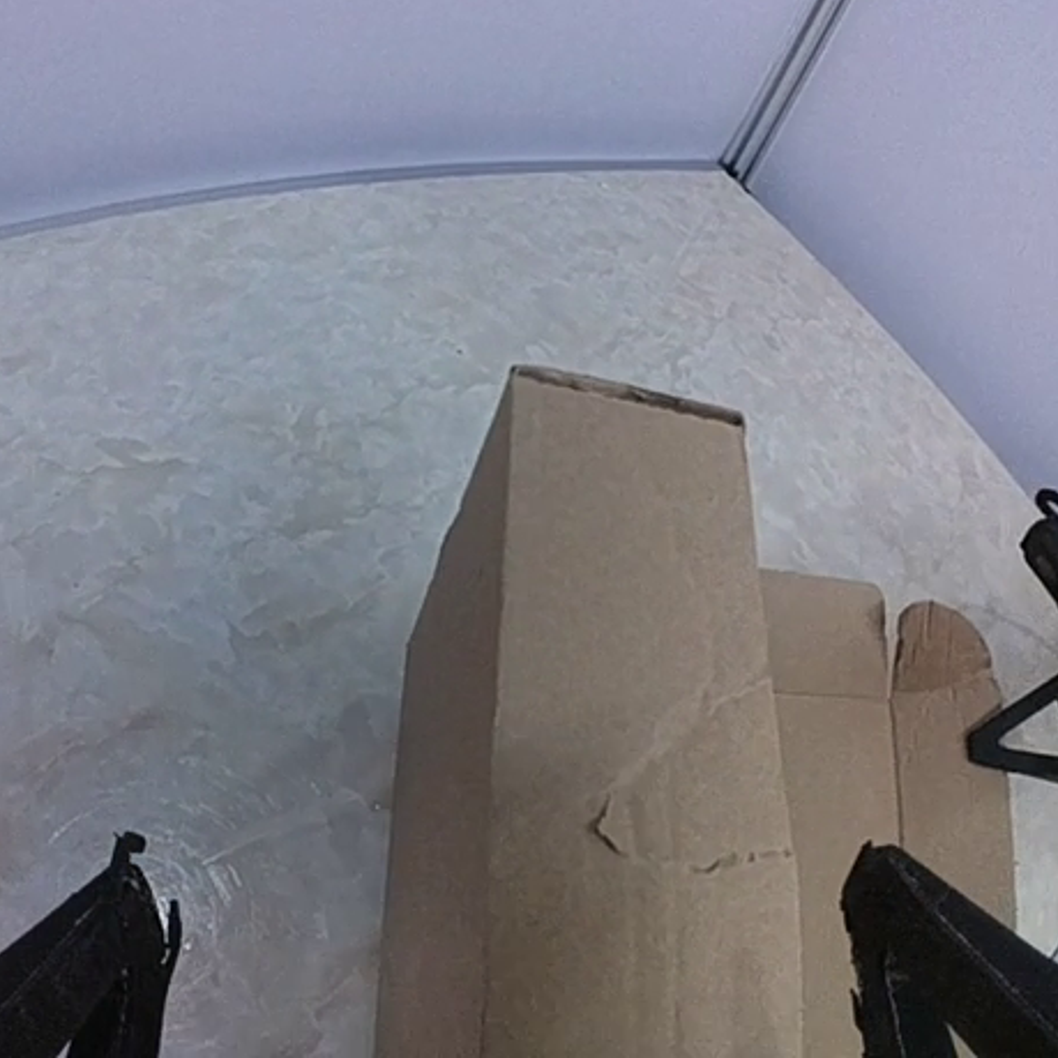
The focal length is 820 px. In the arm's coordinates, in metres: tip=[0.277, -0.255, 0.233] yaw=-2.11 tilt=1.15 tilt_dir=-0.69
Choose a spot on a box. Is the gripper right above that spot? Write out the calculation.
Box: pixel (653, 768)
Where the gripper would land: (319, 1002)
Offset right in the image ≈ 0.044 m
Offset up in the image ≈ 0.037 m
Image right, in the arm's axes = (cos(yaw), sin(yaw)) = (cos(-2.11), sin(-2.11)) = (-0.513, -0.858)
Image up, in the arm's axes = (-sin(yaw), cos(yaw)) = (0.858, -0.513)
Move = offset right · image right + offset up · image up = 0.044 · (-0.513, -0.858) + 0.037 · (0.858, -0.513) = (0.009, -0.057) m
New position = tip + move = (0.277, -0.255) + (0.009, -0.057) = (0.286, -0.312) m
Distance to move = √(0.009² + (-0.057)²) = 0.058 m
Lined up (within 0.02 m)? 0.058 ≥ 0.02, so no
